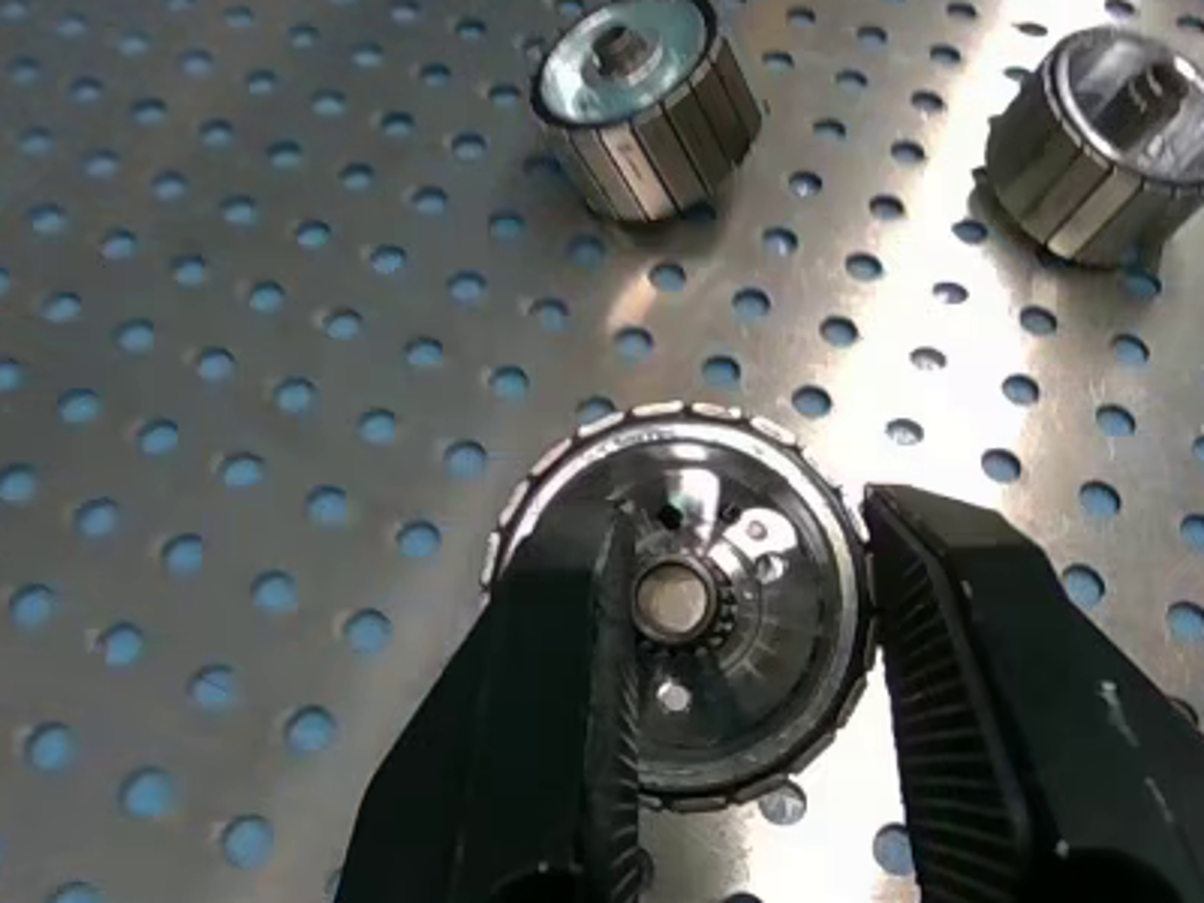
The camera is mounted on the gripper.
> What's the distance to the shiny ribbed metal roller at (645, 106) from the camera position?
Around 19.9 cm.
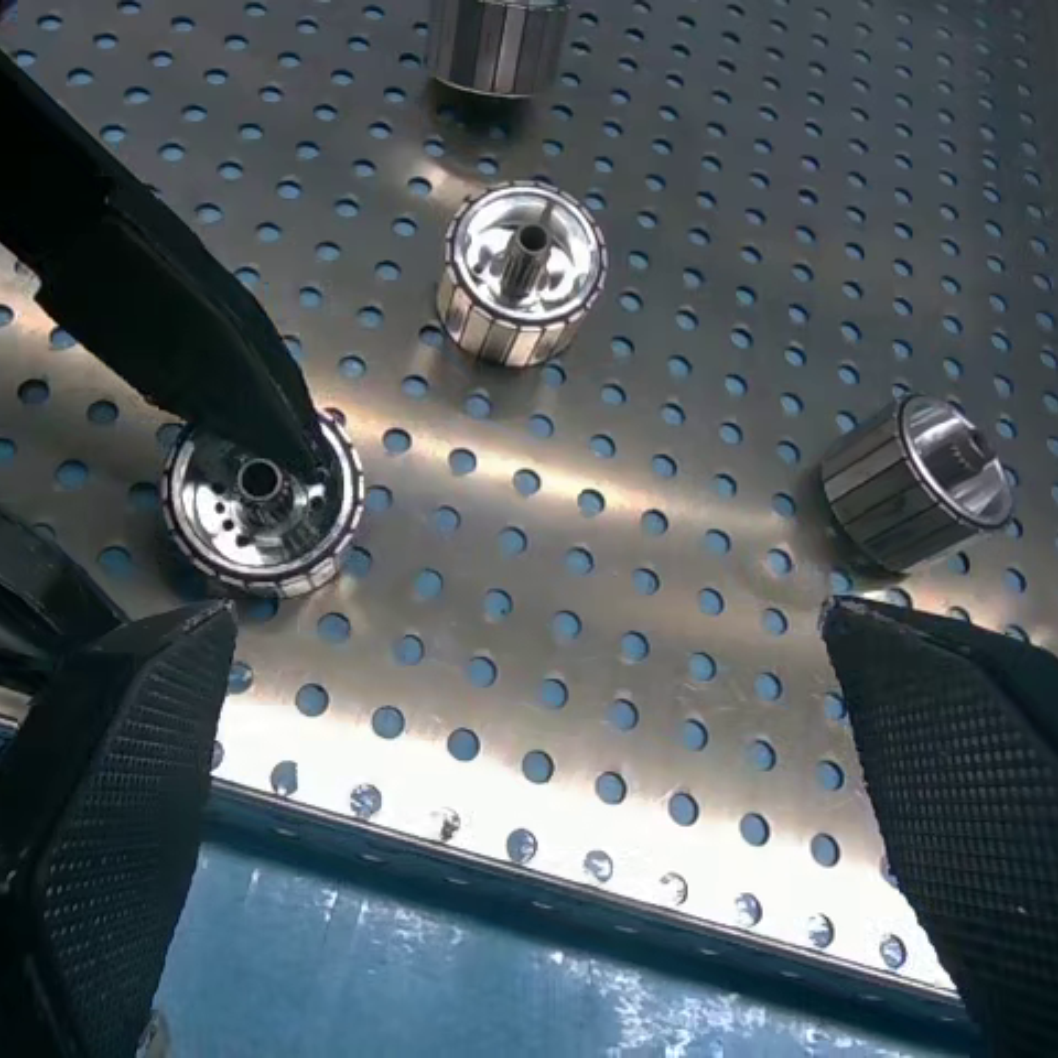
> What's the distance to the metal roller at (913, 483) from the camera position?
Around 20.4 cm.
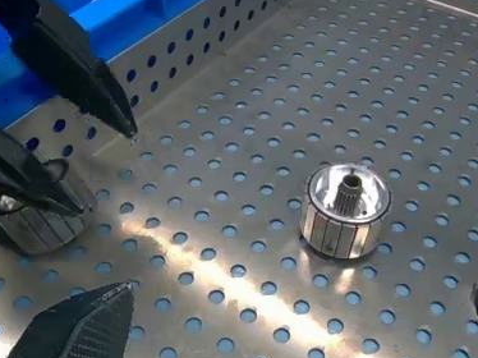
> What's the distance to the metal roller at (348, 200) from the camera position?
Around 21.2 cm.
